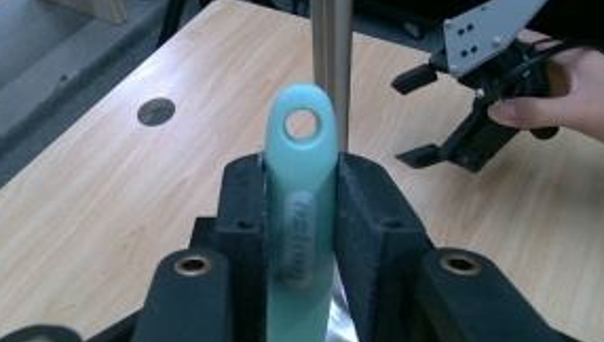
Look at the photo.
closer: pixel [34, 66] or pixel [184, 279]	Pixel [184, 279].
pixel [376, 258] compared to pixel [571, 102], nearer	Pixel [376, 258].
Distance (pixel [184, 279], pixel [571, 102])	38.8 centimetres.
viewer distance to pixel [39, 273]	43.6 centimetres.
